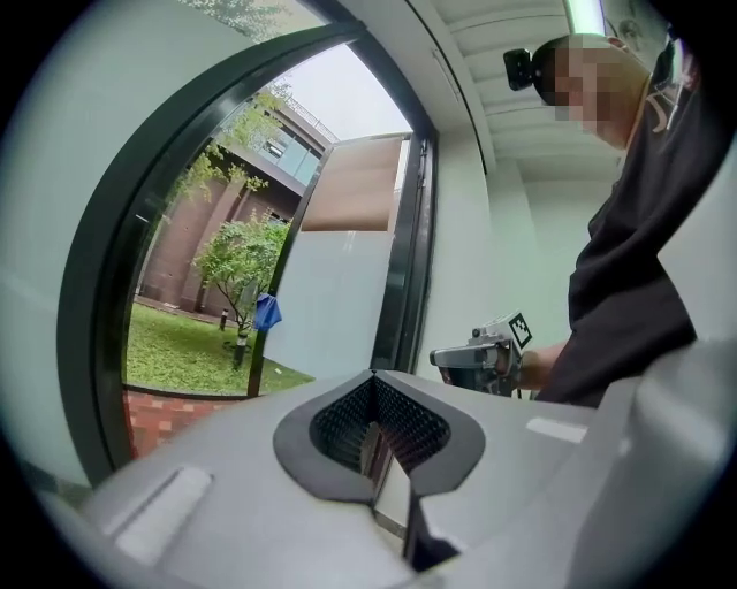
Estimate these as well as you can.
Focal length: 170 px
### Estimate how far from the lens the open door at <334, 266> is. Report lengths in cm. Leave out the unit.
90.3

### Is pixel <340, 163> nearer the camera than pixel <423, 351>, or is it the reverse?
pixel <423, 351>

### Tell me how far into the scene pixel <339, 307> sits, measured from the camera. Report lengths in cm. Leave out the unit.
84.3

### how far away is pixel <425, 138> from the camera in this shot
Report lengths in cm. Leave out the unit.
96.8

### Checking: how far is pixel <402, 223> from the open door at <334, 266>? Report lengths in cm. Leave out the unit.
41.6

### Depth to pixel <402, 223>, please. Report lengths in cm. Leave out the unit.
84.2

### Work out how far pixel <344, 159> is from the camera's viewpoint. Report lengths in cm. Leave out the unit.
109.3

